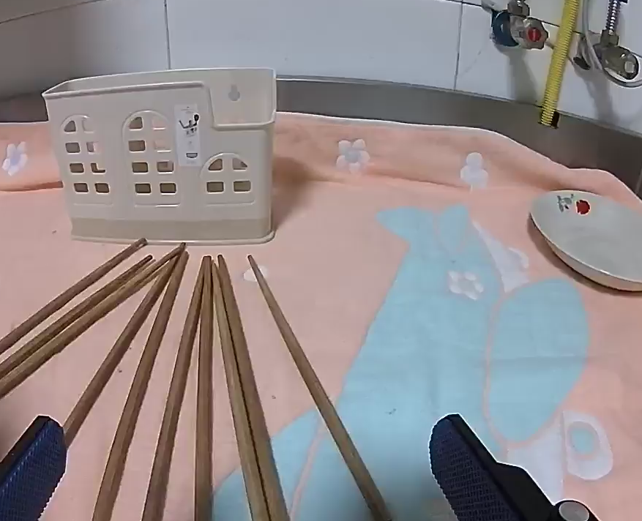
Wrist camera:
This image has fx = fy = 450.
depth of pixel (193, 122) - 33 cm
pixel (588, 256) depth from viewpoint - 41 cm
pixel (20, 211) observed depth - 42 cm
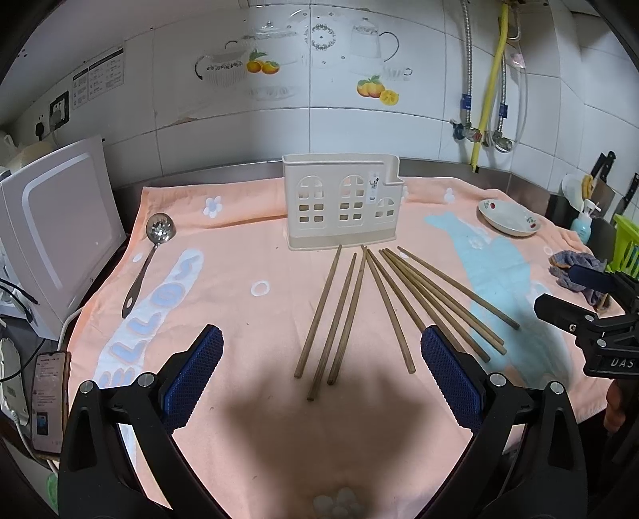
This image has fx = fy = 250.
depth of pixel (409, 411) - 18 cm
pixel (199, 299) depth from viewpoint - 30 cm
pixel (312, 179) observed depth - 34 cm
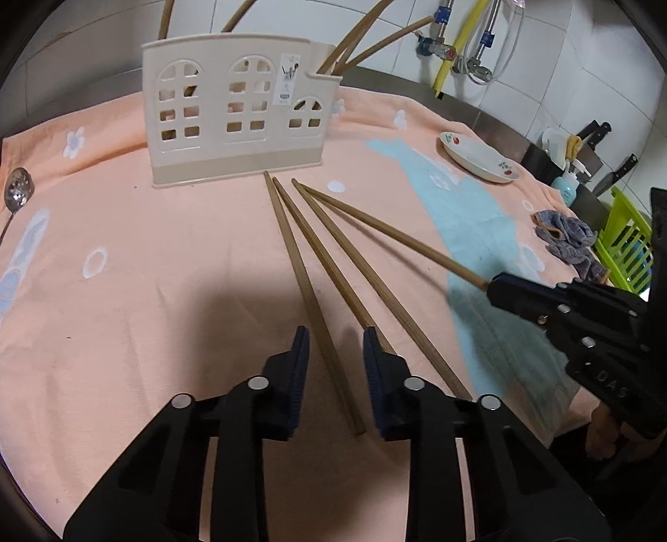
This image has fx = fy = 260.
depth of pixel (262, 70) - 16 cm
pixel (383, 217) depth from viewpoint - 24 cm
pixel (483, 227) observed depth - 28 cm
